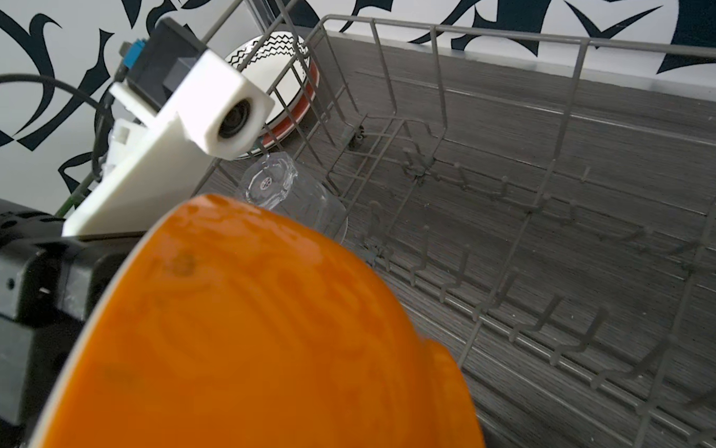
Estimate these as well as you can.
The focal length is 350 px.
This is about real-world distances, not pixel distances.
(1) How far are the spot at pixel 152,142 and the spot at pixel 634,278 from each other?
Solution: Roughly 370 millimetres in a straight line.
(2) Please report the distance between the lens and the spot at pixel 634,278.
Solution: It's roughly 321 millimetres from the lens.
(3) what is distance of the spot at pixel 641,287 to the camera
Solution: It's about 316 millimetres away.
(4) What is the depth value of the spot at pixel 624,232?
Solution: 338 millimetres.
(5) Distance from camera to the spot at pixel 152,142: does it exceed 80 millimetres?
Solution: yes
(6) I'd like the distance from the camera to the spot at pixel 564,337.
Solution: It's roughly 317 millimetres from the lens.
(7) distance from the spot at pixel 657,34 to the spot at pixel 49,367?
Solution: Looks like 532 millimetres.
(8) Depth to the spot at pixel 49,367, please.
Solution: 107 millimetres.
